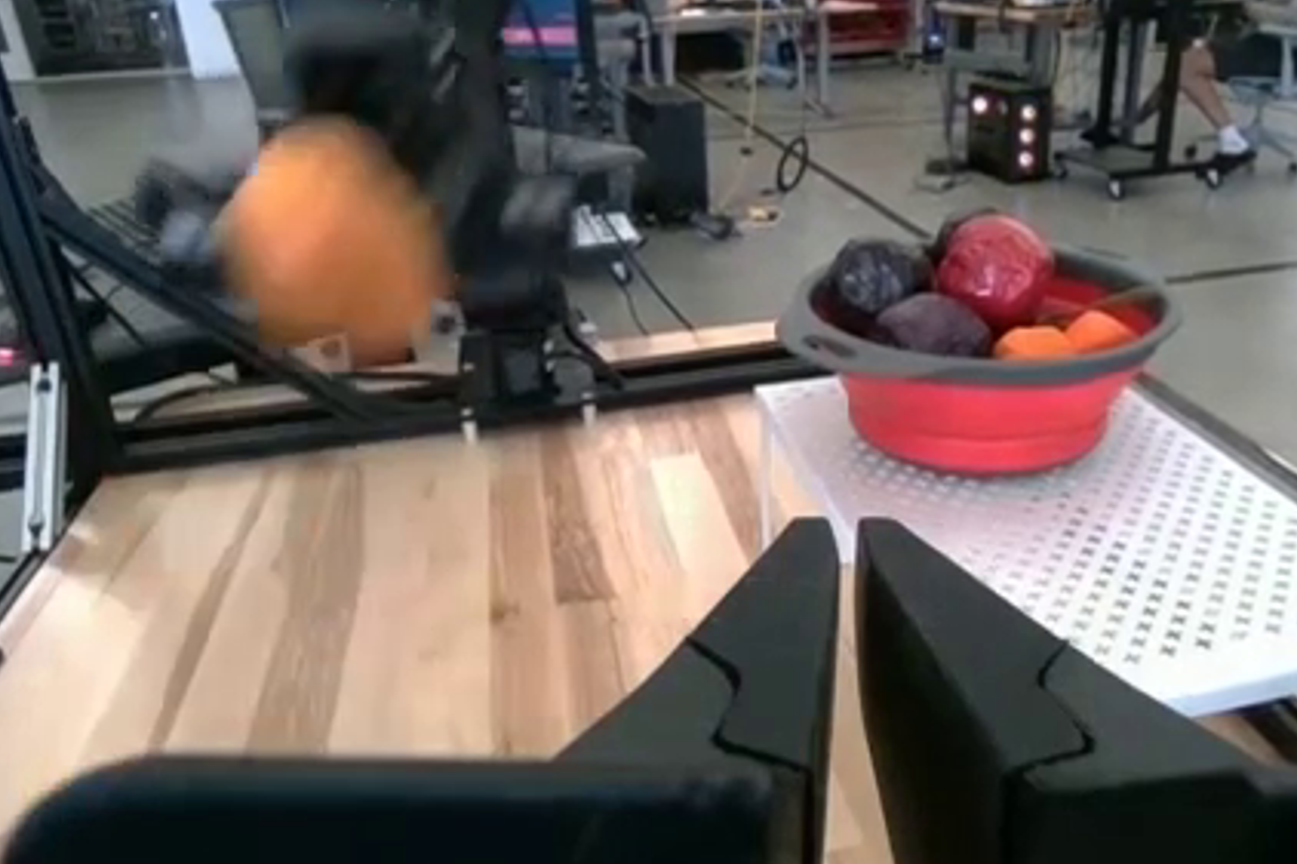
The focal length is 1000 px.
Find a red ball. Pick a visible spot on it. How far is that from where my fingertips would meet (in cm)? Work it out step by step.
Where the fingertips would meet: pixel (851, 554), depth ≈ 10.9 cm
Red ball: pixel (991, 275), depth ≈ 51.3 cm
Ahead = object depth − fingertip depth = 51.3 − 10.9 = 40.4 cm
Right of the fingertips ≈ 11.1 cm
Down from the fingertips ≈ -7.5 cm
Distance = √(ahead² + right² + down²) = √(40.4² + 11.1² + (-7.5)²) = 42.6 cm
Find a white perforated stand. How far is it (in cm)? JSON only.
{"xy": [1141, 548], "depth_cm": 45.4}
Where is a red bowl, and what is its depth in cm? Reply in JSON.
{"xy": [978, 416], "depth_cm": 47.6}
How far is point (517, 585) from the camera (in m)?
0.68
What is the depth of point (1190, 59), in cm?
469.0
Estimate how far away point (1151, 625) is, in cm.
40.5
